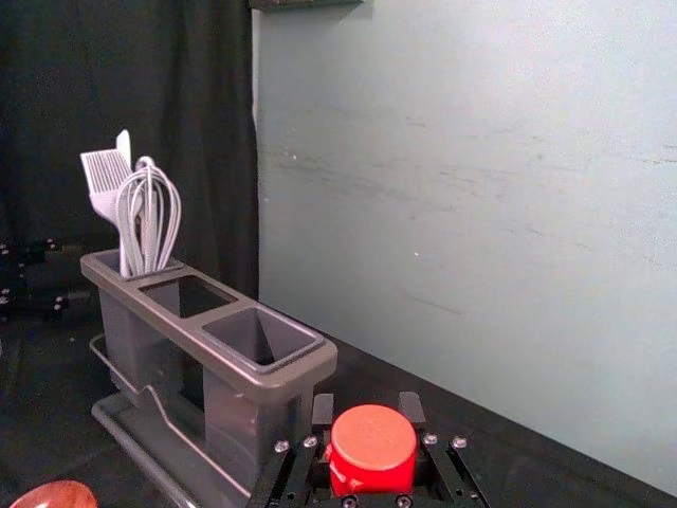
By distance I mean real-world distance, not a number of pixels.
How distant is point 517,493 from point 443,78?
2.017 feet

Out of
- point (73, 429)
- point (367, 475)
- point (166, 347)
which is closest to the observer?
point (367, 475)

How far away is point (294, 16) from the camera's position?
2.794ft

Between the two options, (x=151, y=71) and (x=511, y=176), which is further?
(x=151, y=71)

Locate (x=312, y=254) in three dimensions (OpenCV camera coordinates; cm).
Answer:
(-5.9, -0.1, 98.5)

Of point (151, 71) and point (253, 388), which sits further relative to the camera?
point (151, 71)

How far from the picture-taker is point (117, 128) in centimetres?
82.9

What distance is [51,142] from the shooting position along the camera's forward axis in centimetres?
76.6

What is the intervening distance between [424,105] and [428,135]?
0.176ft

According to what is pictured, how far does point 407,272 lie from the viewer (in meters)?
0.842

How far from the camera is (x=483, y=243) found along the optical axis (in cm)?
73.4

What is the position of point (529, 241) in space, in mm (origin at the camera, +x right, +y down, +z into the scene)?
(318, -22, 688)

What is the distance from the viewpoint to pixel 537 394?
29.13 inches

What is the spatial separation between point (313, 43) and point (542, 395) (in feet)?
2.627

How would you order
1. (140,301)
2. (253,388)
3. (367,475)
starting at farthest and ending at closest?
(140,301)
(253,388)
(367,475)

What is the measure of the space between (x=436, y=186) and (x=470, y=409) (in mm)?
423

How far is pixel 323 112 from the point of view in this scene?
0.869 metres

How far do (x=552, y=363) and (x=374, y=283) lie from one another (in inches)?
14.40

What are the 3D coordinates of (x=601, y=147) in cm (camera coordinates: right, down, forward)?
(38.0, -15.5, 59.5)

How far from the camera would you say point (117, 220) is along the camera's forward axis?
0.315m

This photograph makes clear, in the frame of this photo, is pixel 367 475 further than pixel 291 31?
No

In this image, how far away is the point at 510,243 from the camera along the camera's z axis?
706mm

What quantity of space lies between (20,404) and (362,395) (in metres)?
0.346
